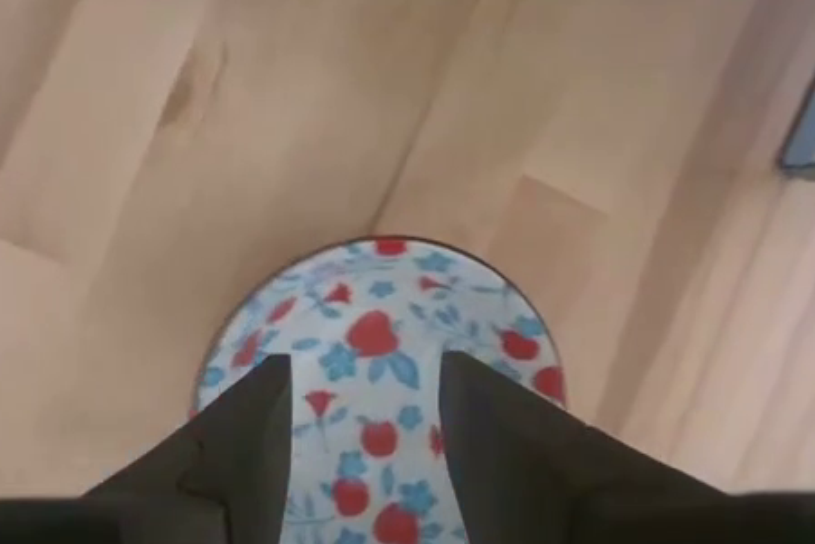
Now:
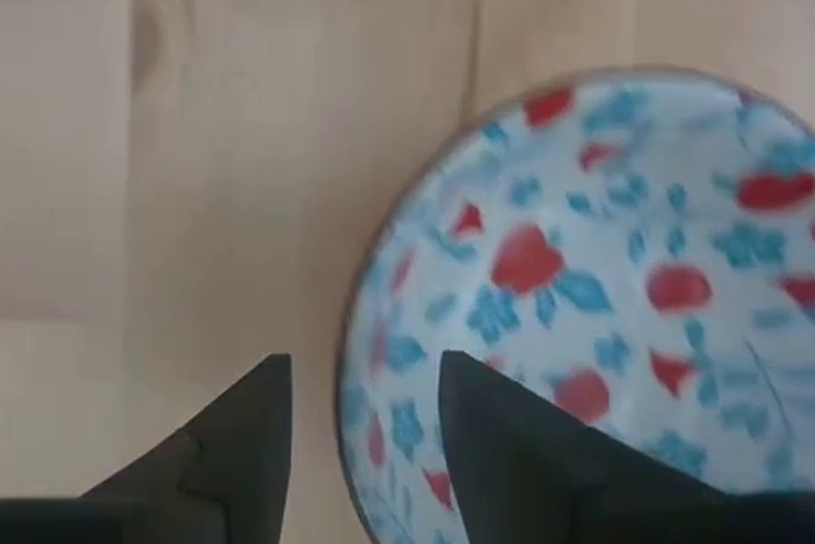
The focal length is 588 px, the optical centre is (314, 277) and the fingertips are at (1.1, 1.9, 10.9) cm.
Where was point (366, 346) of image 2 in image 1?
[233, 347]
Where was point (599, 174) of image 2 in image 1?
[430, 297]
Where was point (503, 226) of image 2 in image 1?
[364, 307]
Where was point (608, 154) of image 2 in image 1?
[436, 287]
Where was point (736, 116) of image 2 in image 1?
[502, 292]
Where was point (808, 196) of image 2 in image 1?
[535, 357]
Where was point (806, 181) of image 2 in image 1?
[535, 348]
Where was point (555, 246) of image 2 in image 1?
[395, 332]
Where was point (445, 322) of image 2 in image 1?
[304, 355]
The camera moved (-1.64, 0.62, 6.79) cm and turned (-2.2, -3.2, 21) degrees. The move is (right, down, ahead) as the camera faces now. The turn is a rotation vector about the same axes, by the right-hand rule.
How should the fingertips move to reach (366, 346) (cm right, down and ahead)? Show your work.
Match in image 1: (233, 347)
Lens distortion: small
Without the rotation = (233, 347) rotated by (2.2, 3.2, -21) degrees = (292, 343)
Disparity in x = 292 − 366 = -74 px
Pixels from centre = 292 − 314 = -22 px
Depth = (focal length × move right − pixels from centre × move ahead) ÷ disparity = (588 × (-1.64) − (-22) × 6.79) ÷ (-74) = (-964.32 − (-149.38)) ÷ (-74) = -814.94 ÷ (-74) = 11.0 cm
Right of the camera = (x − centre x) × depth ÷ focal length = (366 − 314) × 11.0 ÷ 588 = 1.0 cm
Down from the camera = (y − centre y) × depth ÷ focal length = (346 − 277) × 11.0 ÷ 588 = 1.3 cm
Offset = (right, down, depth) − fingertips = (1.0, 1.3, 11.0) − (1.1, 1.9, 10.9) = (-0.1, -0.6, 0.1) cm
Between the fingers? yes
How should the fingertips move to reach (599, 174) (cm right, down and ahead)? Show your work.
Match in image 1: (430, 297)
Lens distortion: small
Without the rotation = (430, 297) rotated by (2.2, 3.2, -21) degrees = (459, 226)
Disparity in x = 459 − 599 = -140 px
Pixels from centre = 459 − 314 = 145 px
Depth = (focal length × move right − pixels from centre × move ahead) ÷ disparity = (588 × (-1.64) − 145 × 6.79) ÷ (-140) = (-964.32 − 984.55) ÷ (-140) = -1948.87 ÷ (-140) = 13.9 cm
Right of the camera = (x − centre x) × depth ÷ focal length = (599 − 314) × 13.9 ÷ 588 = 6.7 cm
Down from the camera = (y − centre y) × depth ÷ focal length = (174 − 277) × 13.9 ÷ 588 = -2.4 cm
Offset = (right, down, depth) − fingertips = (6.7, -2.4, 13.9) − (1.1, 1.9, 10.9) = (5.6, -4.3, 3.0) cm
Between the fingers? no
